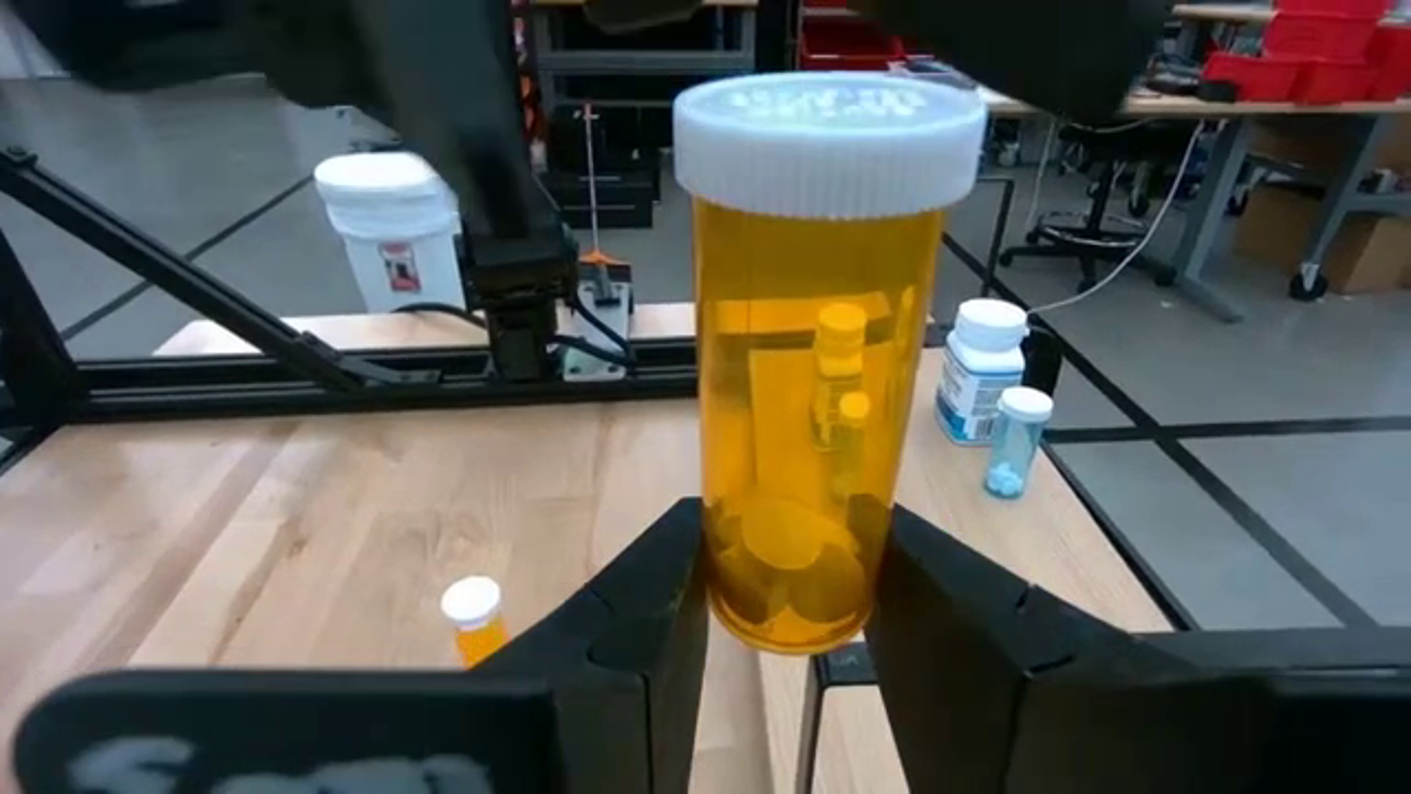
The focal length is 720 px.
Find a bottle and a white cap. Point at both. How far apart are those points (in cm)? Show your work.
Bottle: pixel (982, 356), depth ≈ 42.5 cm
White cap: pixel (805, 144), depth ≈ 5.9 cm
Difference across the image ≈ 15.5 cm
Depth difference = 42.5 - 5.9 = 36.6 cm
Distance = √(difference across the image² + depth difference²) = √(15.5² + 36.6²) = 39.7 cm
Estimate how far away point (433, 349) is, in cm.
61.9
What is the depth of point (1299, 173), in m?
2.779
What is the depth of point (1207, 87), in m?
2.311
